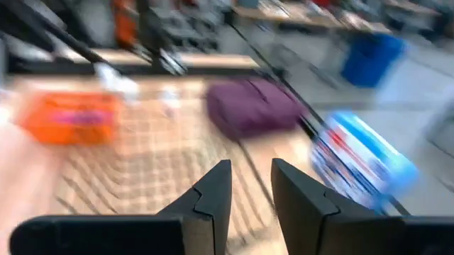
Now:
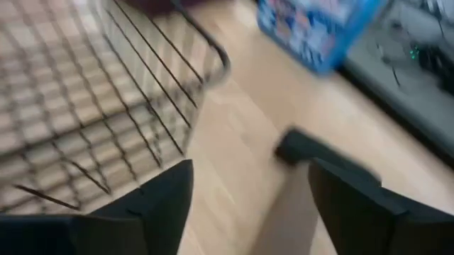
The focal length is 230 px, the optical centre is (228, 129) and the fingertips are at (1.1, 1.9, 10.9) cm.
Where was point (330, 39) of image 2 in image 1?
[370, 198]
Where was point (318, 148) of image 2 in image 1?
out of view
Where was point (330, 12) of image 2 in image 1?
[371, 179]
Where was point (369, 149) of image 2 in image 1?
out of view
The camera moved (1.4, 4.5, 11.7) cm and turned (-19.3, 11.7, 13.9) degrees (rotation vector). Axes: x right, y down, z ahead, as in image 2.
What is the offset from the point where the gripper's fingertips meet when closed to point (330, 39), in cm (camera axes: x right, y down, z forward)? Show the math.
In image 1: (370, 198)
Lens distortion: small
Without the rotation = (370, 198) rotated by (19.3, -11.7, -13.9) degrees = (312, 90)
Disparity in y = 90 - 39 = 51 px
Pixels from centre = 90 - 129 = -39 px
Depth = (focal length · move down - pixels from centre · move ahead) / disparity = (230 · 4.5 - (-39) · 11.7) / 51 = (1035 - (-456.3)) / 51 = 1491.3 / 51 = 29.2 cm
Right of the camera ≈ 13.1 cm
Down from the camera ≈ -11.5 cm
Offset = (right, down, depth) - fingertips = (13.1, -11.5, 29.2) - (1.1, 1.9, 10.9) = (12.0, -13.4, 18.3) cm
Is that point where the fingertips would close? no
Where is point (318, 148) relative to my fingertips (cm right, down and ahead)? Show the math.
In image 1: out of view, so can't triangulate
Depth ≈ 22.9 cm
Right of the camera = (x - centre x) · depth / focal length = (318 - 228) · 22.9 / 230 = 9.0 cm
Down from the camera = (y - centre y) · depth / focal length = (148 - 129) · 22.9 / 230 = 1.9 cm
Offset = (right, down, depth) - fingertips = (9.0, 1.9, 22.9) - (1.1, 1.9, 10.9) = (7.9, 0.0, 12.0) cm
Is that point where the fingertips would close? no
